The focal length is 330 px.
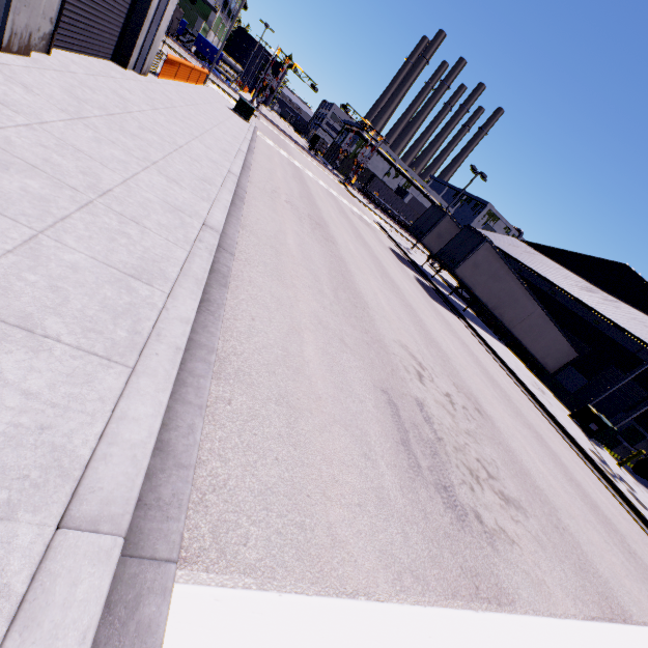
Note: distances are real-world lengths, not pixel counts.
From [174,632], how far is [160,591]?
236 mm

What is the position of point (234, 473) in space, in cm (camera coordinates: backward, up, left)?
(-291, -131, 78)

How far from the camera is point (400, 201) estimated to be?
63.8 meters

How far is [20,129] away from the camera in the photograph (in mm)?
4363

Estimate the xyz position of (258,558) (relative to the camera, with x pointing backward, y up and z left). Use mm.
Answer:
(-2504, -1774, 494)

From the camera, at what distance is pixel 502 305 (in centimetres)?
2312

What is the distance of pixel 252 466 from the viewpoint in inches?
121

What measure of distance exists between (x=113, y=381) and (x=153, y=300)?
1.22 meters

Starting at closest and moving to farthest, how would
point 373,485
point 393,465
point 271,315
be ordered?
1. point 373,485
2. point 393,465
3. point 271,315

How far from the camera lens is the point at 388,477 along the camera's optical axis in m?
4.24

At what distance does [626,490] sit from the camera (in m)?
12.2

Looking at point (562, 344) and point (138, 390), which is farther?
point (562, 344)

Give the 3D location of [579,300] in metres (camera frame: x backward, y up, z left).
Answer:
(-23.23, 1.67, -17.88)

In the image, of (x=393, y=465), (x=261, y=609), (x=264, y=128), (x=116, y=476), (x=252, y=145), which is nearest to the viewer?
(x=116, y=476)

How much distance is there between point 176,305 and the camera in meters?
3.65

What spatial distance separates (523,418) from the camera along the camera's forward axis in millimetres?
11511

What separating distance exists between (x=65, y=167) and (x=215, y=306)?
2.63 metres

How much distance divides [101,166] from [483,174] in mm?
35660

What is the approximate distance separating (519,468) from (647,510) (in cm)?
898

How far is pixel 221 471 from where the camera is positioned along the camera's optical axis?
284cm

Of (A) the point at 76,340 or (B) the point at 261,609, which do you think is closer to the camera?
(B) the point at 261,609

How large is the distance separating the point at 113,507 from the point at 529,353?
30001mm
